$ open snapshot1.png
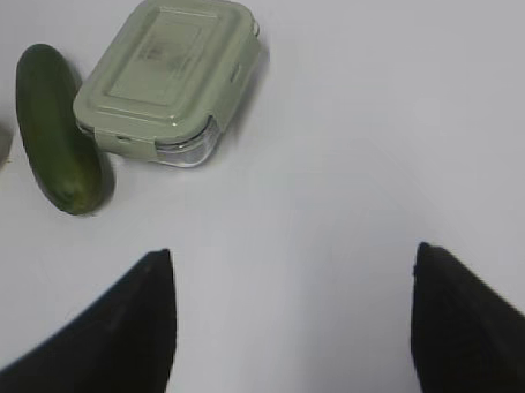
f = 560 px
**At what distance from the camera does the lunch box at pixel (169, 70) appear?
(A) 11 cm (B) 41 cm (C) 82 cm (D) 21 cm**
(B) 41 cm

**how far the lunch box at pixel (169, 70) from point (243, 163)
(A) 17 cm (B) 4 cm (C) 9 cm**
(C) 9 cm

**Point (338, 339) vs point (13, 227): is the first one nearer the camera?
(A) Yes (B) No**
(A) Yes

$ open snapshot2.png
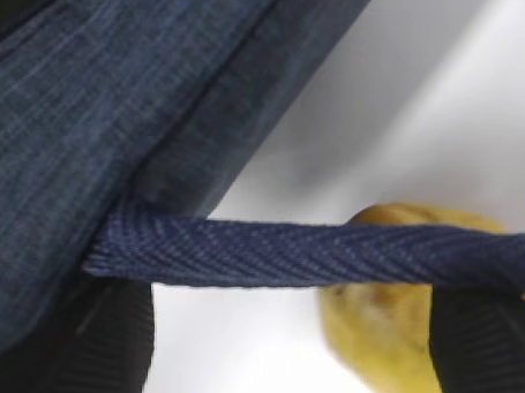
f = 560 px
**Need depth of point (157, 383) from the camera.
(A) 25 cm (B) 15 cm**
(A) 25 cm

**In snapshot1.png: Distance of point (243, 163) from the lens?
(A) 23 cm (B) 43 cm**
(B) 43 cm

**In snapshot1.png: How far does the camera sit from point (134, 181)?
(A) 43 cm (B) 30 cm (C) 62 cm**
(A) 43 cm

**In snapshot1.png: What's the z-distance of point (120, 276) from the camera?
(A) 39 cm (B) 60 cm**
(A) 39 cm

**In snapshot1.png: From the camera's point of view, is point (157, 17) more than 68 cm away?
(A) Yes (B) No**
(B) No

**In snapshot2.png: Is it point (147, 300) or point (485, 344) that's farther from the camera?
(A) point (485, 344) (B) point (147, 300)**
(B) point (147, 300)

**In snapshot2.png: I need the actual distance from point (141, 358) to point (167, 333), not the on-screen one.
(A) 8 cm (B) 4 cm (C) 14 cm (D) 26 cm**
(C) 14 cm

